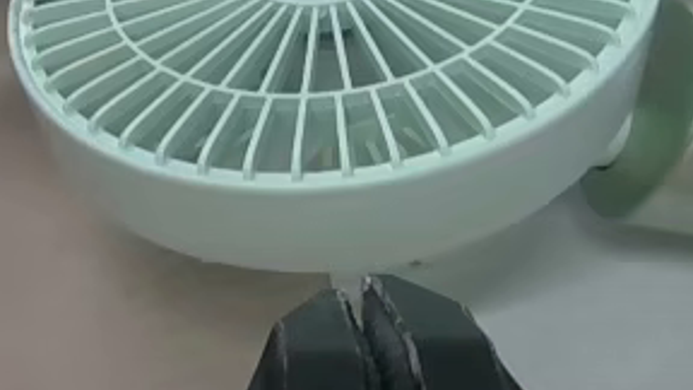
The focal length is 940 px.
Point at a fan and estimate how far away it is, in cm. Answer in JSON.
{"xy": [405, 56], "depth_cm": 18.4}
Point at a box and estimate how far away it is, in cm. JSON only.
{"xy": [641, 333], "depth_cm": 22.5}
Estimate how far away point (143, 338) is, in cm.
22.5
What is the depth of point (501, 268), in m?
0.238
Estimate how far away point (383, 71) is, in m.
0.182
